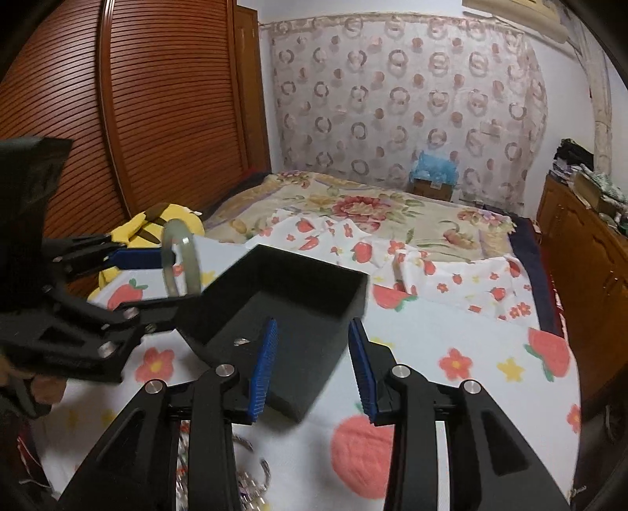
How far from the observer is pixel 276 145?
6.976 feet

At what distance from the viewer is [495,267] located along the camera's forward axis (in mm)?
628

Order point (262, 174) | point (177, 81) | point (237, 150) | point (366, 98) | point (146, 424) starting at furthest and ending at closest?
point (366, 98)
point (262, 174)
point (237, 150)
point (177, 81)
point (146, 424)

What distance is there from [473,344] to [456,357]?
27 mm

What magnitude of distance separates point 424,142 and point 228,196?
149.4 cm

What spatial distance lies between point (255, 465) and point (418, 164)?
1.989 m

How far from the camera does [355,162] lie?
1914mm

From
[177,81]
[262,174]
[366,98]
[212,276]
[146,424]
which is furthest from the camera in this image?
[366,98]

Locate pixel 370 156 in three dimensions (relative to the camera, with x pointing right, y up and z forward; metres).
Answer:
(0.477, 0.903, 1.821)

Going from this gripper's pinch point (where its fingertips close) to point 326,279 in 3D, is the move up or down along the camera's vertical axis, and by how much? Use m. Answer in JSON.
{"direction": "up", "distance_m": 0.023}

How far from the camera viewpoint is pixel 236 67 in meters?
0.898

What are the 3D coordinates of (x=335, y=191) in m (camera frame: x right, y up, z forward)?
(0.121, 0.396, 1.248)

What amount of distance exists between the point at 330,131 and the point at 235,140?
40.56 inches

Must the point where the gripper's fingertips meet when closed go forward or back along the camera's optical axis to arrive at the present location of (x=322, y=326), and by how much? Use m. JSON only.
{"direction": "forward", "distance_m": 0.107}

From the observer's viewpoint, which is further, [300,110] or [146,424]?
[300,110]

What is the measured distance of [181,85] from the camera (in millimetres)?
701

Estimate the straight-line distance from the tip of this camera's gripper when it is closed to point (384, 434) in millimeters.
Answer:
108

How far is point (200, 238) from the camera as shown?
40.3 centimetres

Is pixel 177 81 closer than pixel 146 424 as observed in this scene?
No

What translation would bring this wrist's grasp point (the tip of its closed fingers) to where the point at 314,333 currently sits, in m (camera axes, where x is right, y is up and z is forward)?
(0.000, -0.030, 0.101)

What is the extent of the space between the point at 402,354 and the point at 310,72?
2.176m

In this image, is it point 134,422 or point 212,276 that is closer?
point 134,422

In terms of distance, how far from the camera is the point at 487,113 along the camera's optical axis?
1.153m

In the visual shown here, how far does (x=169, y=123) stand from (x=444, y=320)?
1.100 meters

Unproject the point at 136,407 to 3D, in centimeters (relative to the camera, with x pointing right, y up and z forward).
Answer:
(-5.7, -4.5, 5.2)

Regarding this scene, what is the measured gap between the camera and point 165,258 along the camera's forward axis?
0.540 ft

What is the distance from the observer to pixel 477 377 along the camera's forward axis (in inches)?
6.57
